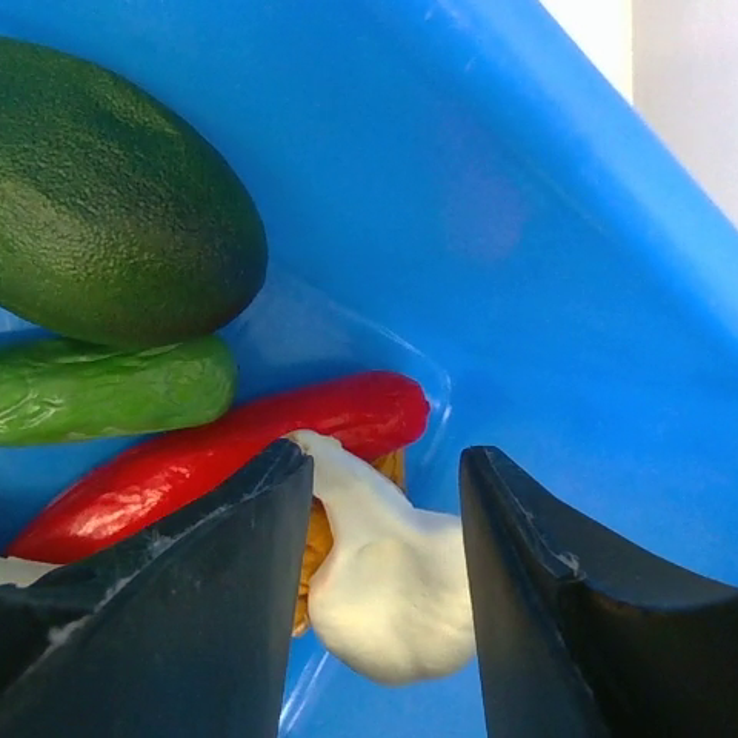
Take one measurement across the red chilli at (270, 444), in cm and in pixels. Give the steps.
True size ≈ 11.8 cm
Edges: (29, 524), (425, 394)
Size in the image = √((425 − 29)² + (524 − 394)²) = 417 px
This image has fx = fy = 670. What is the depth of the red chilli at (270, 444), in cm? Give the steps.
Depth = focal length × true size ÷ size in the image = 670 × 11.8 ÷ 417 = 19.0 cm
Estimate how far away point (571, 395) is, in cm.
21.0
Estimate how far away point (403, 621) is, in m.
0.200
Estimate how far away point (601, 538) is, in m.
0.087
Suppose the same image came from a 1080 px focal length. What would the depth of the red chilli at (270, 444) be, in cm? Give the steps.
Depth = focal length × true size ÷ size in the image = 1080 × 11.8 ÷ 417 = 30.6 cm
